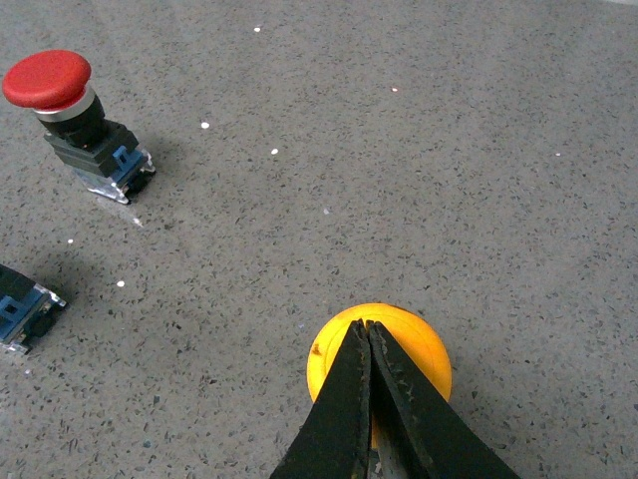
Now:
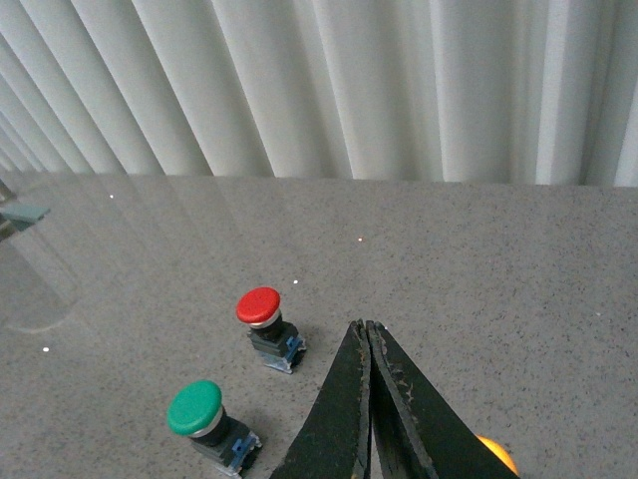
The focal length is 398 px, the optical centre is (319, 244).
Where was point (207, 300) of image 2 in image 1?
hidden
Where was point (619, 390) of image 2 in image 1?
[569, 249]
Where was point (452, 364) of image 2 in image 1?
[362, 204]
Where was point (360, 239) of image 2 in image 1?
[257, 29]
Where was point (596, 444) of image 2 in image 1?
[532, 313]
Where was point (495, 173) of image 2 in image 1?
out of view
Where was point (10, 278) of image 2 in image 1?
out of view
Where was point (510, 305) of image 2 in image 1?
[450, 134]
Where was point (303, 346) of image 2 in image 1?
[150, 167]
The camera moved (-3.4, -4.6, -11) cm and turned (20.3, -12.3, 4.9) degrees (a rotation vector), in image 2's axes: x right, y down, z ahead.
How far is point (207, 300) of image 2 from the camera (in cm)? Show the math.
In image 1: hidden, so can't triangulate
Estimated depth ≈ 47.0 cm
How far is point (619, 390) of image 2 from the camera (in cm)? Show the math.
In image 1: (569, 249)
Lens distortion: small
Corrected for the turn = (569, 249) rotated by (-20.3, 12.3, -4.9) degrees = (740, 381)
Shift in x = 740 - 619 = 121 px
Pixels from centre = 740 - 319 = 421 px
Depth = (focal length × move right - pixels from centre × move ahead) / shift = (398 × (-3.4) - 421 × (-11)) / 121 = (-1353.2 - (-4631)) / 121 = 3277.8 / 121 = 27.1 cm
